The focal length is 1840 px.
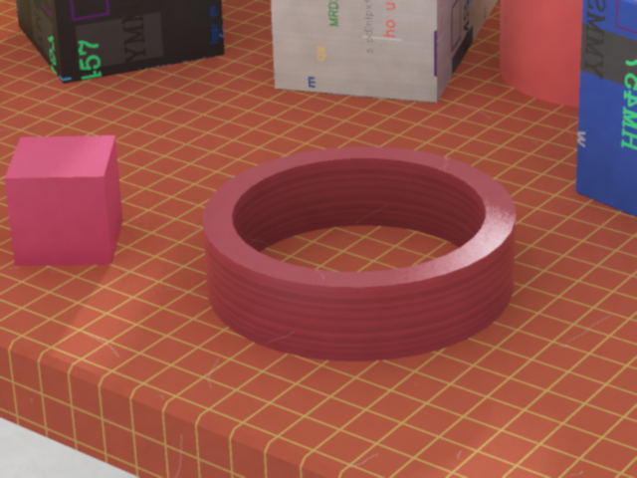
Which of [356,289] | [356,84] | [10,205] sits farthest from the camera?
[356,84]

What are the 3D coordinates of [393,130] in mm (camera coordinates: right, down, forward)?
(27, -39, 662)

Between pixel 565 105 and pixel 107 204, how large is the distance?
0.633ft

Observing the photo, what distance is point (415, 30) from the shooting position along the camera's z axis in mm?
671

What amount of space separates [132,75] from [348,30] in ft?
0.303

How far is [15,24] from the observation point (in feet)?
2.529

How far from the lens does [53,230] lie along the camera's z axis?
573 millimetres

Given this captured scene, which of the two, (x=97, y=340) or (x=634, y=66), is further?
(x=634, y=66)

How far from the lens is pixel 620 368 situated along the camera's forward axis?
0.514m

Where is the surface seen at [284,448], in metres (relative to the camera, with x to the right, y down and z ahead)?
(-0.009, 0.055, 0.484)

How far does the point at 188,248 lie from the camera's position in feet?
1.923

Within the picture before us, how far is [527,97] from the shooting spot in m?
0.686

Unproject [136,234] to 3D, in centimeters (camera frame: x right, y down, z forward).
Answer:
(-5.9, -0.1, 59.6)

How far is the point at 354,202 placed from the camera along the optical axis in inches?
23.34

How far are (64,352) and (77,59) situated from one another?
20.5 cm

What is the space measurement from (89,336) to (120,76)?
0.656ft

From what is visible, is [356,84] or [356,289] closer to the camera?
[356,289]

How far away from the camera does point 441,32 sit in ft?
2.221

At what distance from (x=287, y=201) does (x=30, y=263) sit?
0.083 metres

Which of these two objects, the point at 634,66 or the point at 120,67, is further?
the point at 120,67

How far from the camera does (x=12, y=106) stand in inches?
27.30

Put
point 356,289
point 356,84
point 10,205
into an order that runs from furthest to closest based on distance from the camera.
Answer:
point 356,84
point 10,205
point 356,289

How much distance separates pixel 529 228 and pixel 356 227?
0.055 m
